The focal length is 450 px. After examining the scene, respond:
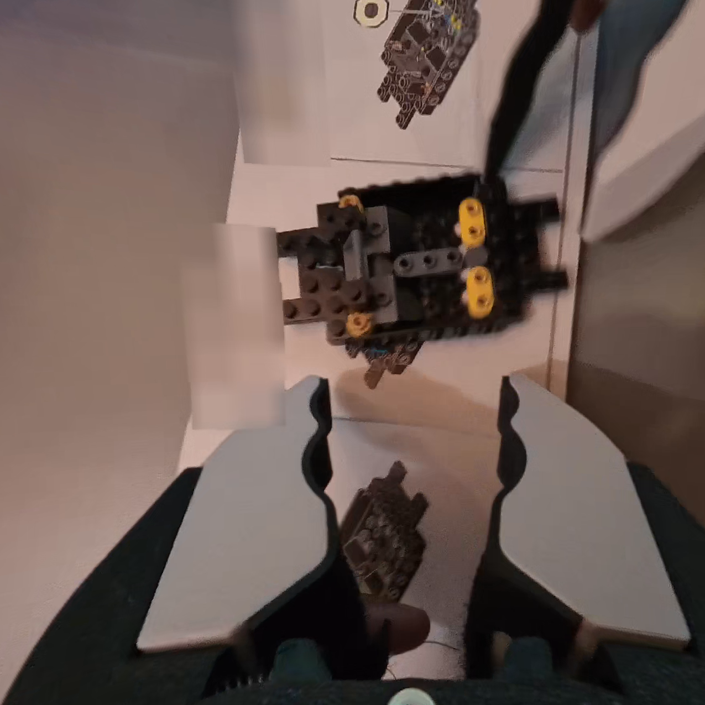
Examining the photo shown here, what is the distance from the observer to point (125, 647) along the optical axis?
0.061 meters

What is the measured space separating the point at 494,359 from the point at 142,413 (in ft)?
0.423

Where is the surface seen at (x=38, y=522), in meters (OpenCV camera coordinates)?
(-0.111, 0.064, 0.173)

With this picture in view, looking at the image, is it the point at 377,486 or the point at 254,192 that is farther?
the point at 254,192

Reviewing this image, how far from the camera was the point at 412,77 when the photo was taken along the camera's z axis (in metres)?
0.179

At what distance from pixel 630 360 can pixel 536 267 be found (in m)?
0.045

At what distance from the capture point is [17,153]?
0.680 feet

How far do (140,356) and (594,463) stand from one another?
159mm

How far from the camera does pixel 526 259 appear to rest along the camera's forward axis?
150 mm

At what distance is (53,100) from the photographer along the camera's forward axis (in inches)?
8.23

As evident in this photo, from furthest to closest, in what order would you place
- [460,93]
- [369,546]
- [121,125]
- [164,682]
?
[121,125], [460,93], [369,546], [164,682]

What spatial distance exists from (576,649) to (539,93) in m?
0.179

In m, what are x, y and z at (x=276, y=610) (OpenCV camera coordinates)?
(-0.011, 0.038, 0.063)

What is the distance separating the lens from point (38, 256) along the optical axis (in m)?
0.196

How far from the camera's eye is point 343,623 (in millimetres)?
138

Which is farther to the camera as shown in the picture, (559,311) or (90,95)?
(90,95)

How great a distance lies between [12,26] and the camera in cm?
22.0

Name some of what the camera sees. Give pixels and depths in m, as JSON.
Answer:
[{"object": "grey three-hole beam", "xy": [428, 261], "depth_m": 0.155}, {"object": "table", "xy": [26, 279], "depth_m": 0.195}, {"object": "open instruction booklet", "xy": [399, 118], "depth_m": 0.176}]
